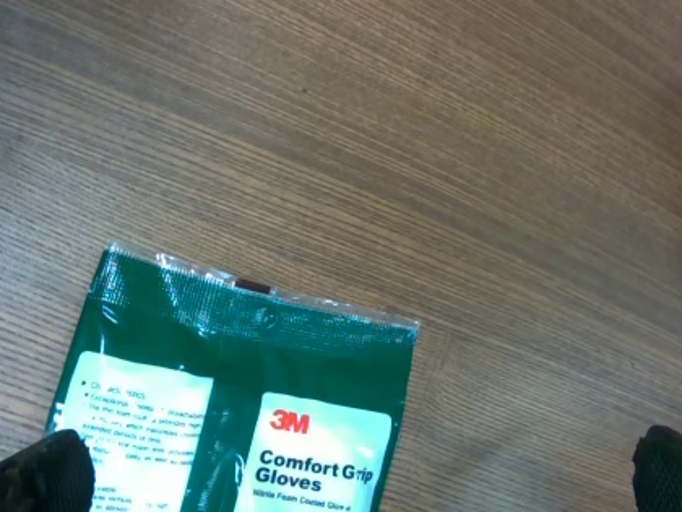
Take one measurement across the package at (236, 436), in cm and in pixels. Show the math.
Physical size ≈ 13.7 cm
Edges: (56, 393), (387, 473)
Size in pixels = √((387 − 56)² + (473 − 393)²) = 341 px
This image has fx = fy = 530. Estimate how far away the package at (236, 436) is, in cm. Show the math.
Depth = focal length × physical size ÷ size in pixels = 530 × 13.7 ÷ 341 = 21.3 cm
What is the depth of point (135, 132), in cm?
22.0
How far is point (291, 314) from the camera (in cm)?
22.9
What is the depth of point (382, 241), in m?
0.250
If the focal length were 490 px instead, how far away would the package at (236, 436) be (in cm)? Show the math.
Depth = focal length × physical size ÷ size in pixels = 490 × 13.7 ÷ 341 = 19.7 cm
